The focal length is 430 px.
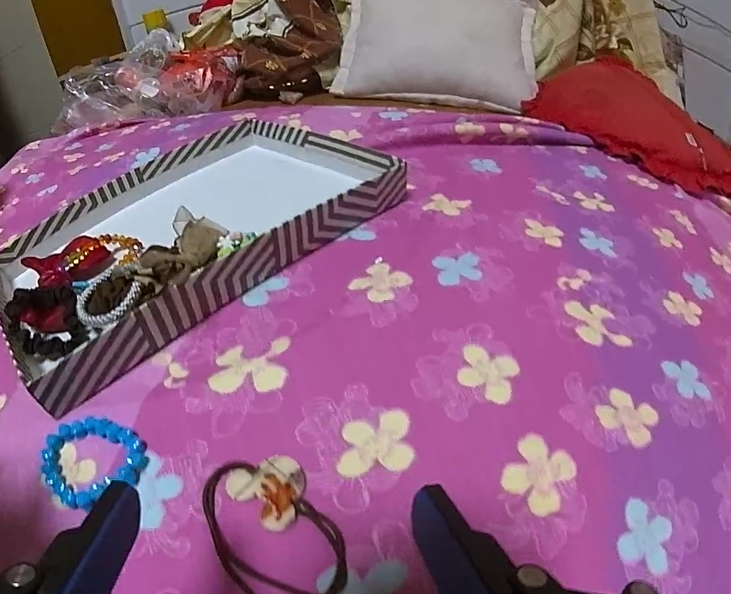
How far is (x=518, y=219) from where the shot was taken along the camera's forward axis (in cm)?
35.1

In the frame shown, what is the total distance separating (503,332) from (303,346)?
121mm

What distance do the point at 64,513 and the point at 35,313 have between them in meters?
0.162

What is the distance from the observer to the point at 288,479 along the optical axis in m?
0.171

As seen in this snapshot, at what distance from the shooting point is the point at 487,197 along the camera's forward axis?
380 millimetres

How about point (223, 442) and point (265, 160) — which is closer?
point (223, 442)

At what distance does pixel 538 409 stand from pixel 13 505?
0.296 meters

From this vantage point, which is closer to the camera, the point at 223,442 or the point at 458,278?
the point at 223,442

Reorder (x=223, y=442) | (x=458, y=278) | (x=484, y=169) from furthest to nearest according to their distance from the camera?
(x=484, y=169)
(x=458, y=278)
(x=223, y=442)

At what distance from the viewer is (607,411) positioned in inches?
8.11

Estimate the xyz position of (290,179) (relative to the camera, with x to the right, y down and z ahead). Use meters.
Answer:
(-0.069, -0.117, 0.403)

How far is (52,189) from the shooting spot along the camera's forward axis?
475mm

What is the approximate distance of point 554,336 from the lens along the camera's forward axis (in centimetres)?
24.8

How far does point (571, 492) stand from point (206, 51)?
41.10 inches

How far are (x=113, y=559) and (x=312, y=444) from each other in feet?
0.414

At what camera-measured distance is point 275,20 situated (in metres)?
0.794

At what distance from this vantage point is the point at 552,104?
632 mm

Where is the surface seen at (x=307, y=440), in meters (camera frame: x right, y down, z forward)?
(-0.027, 0.069, 0.193)

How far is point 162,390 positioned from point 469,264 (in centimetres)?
22.1

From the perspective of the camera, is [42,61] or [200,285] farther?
[42,61]

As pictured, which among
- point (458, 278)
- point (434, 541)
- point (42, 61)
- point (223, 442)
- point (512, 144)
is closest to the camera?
point (434, 541)

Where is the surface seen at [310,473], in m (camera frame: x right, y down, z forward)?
(-0.024, 0.080, 0.181)

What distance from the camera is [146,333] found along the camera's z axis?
0.736 feet
